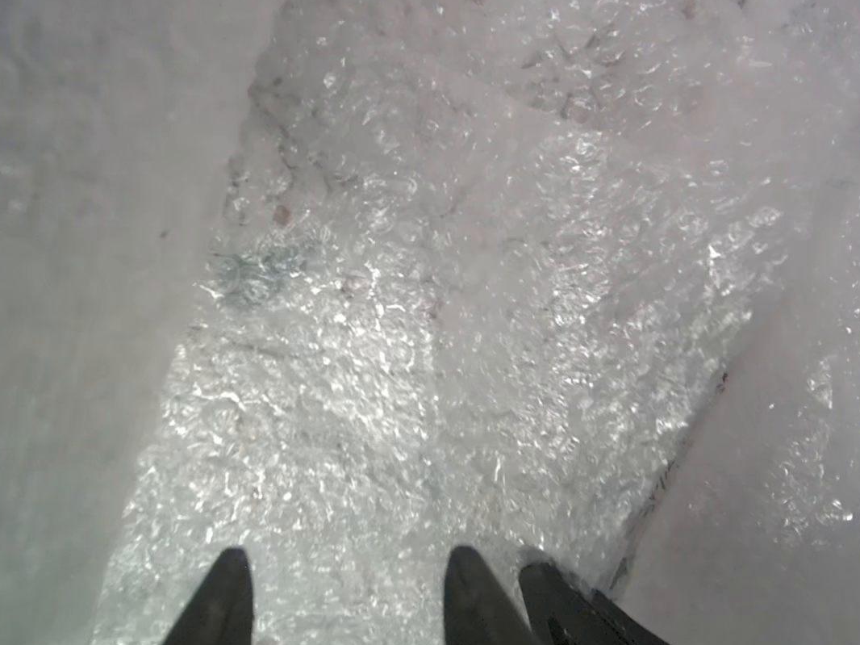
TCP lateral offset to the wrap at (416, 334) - right: 0.02 metres
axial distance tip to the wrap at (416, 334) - 0.08 metres
